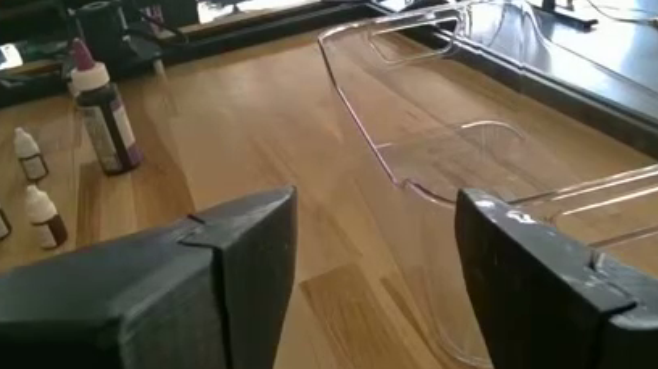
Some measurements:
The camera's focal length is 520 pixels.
Prompt: real length of the purple-tipped bottle?
Response: 11.9cm

